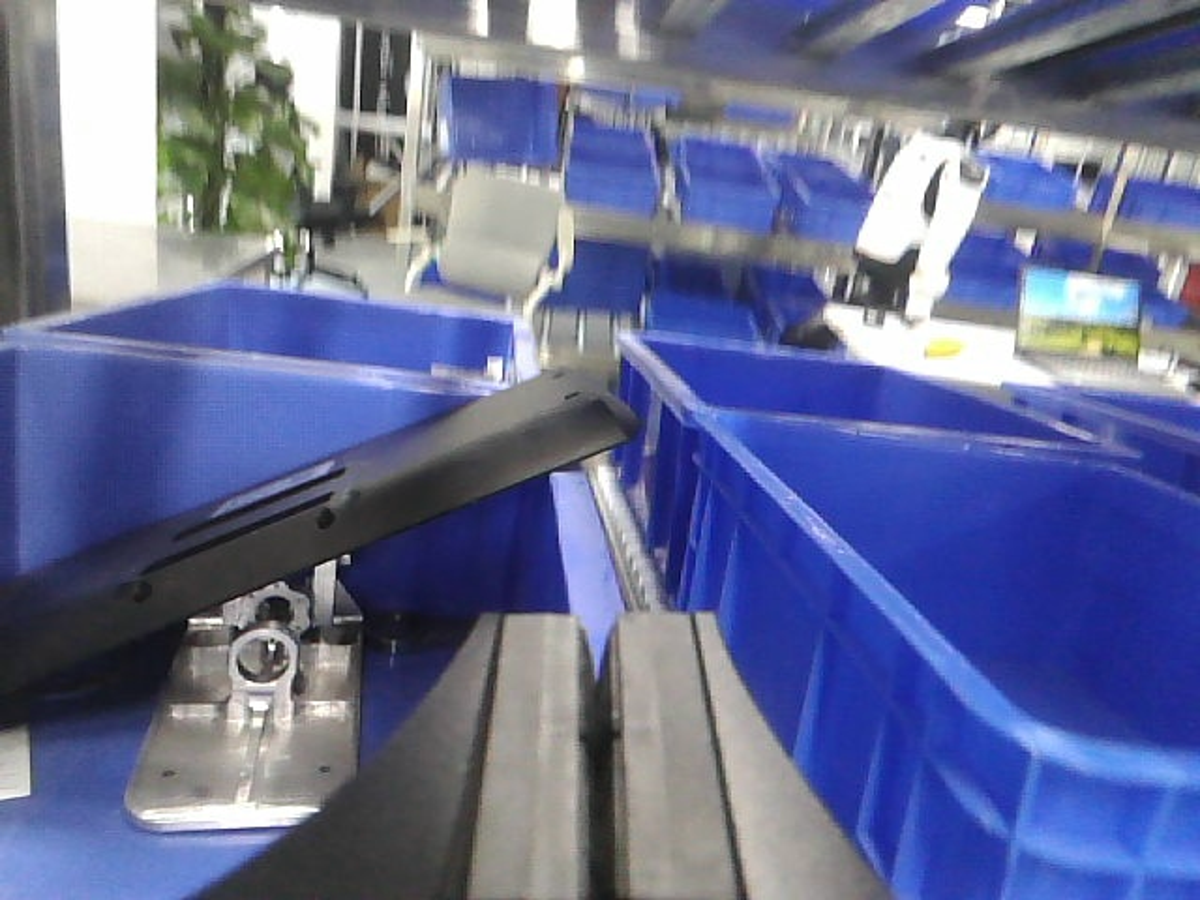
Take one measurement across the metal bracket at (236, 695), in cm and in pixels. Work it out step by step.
Physical span ≈ 10.0 cm
Edge pixels: (164, 695), (359, 695)
Apparent span = 359 - 164 = 195 px
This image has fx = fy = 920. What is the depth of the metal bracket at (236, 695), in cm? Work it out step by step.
Distance from the camera = focal length · physical span / apparent span = 920 · 10.0 / 195 = 47.2 cm
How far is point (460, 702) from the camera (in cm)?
9.5
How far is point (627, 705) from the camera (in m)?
0.10
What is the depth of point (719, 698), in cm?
9.7
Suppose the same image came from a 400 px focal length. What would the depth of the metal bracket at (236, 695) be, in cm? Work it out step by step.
Distance from the camera = focal length · physical span / apparent span = 400 · 10.0 / 195 = 20.5 cm
